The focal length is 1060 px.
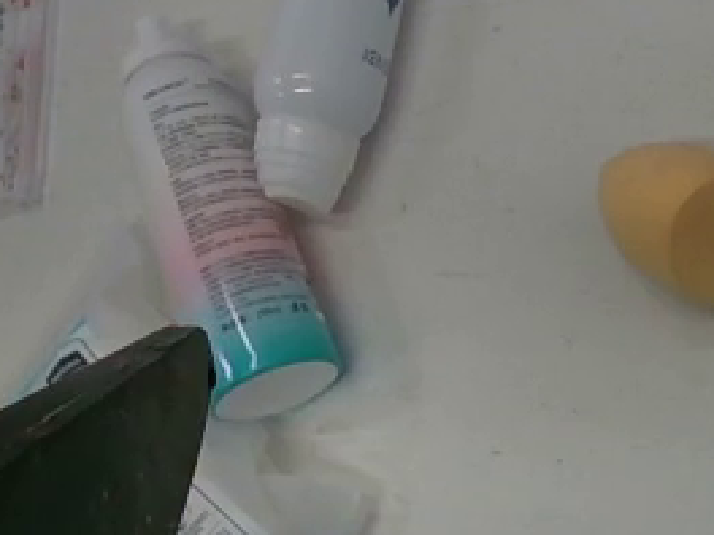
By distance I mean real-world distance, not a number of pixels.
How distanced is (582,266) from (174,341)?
204 millimetres

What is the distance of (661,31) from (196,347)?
0.225 meters

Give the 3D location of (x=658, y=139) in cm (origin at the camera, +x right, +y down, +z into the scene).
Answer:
(9.3, -4.0, 31.9)

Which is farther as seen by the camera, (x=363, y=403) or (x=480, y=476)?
(x=363, y=403)

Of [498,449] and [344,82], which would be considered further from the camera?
[344,82]

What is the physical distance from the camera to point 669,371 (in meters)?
0.304

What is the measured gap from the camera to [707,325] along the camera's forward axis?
0.983 ft

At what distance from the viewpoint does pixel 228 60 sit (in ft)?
1.389

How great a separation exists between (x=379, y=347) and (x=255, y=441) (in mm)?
51

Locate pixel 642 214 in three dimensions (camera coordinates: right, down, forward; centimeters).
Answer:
(7.8, -1.4, 28.2)

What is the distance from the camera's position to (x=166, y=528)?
0.140 meters

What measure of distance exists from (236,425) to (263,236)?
63 mm

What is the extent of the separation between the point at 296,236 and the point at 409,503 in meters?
0.105

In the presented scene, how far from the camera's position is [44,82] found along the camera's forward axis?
47.9 centimetres

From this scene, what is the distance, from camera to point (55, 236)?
0.456 m

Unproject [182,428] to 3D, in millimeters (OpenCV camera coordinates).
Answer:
(-22, 21, 146)

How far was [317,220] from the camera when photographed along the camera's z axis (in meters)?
0.385

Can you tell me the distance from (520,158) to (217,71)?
120 mm

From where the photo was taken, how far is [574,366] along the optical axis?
0.321m

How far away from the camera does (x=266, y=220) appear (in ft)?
1.186
